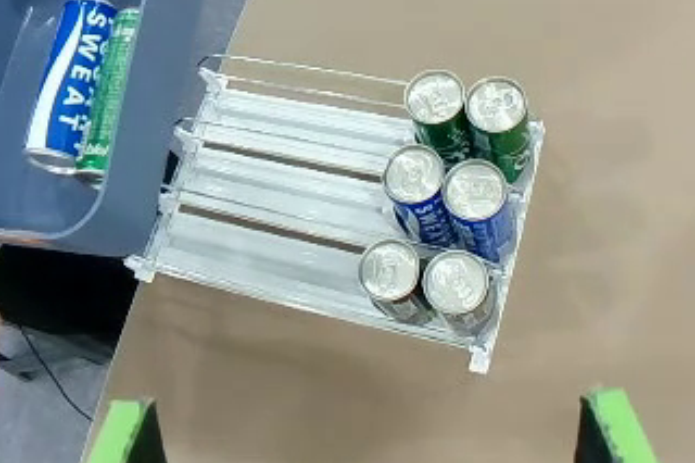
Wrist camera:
What distance is the blue can at [57, 127] from the camera at (centimeters)? Answer: About 54.8 centimetres.
Width across the dark can at [496, 105], please. In centimeters, please. Answer: About 4.5 centimetres.
What is the distance between the camera and the dark can at [496, 105] (centimeters)? Answer: About 63.7 centimetres.
